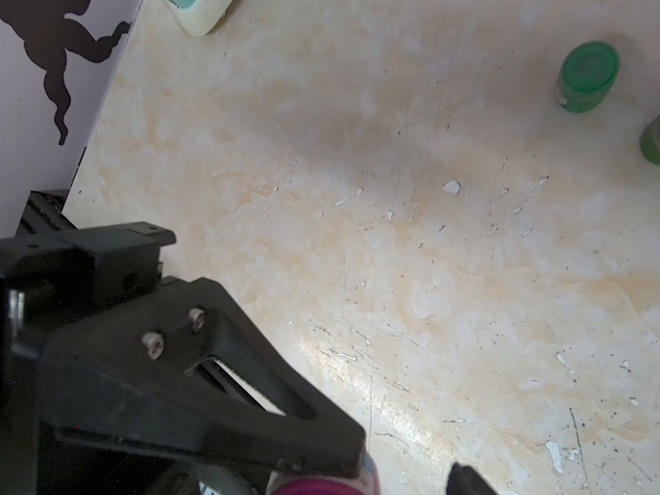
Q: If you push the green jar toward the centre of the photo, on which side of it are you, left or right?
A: right
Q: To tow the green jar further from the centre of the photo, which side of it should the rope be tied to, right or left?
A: right
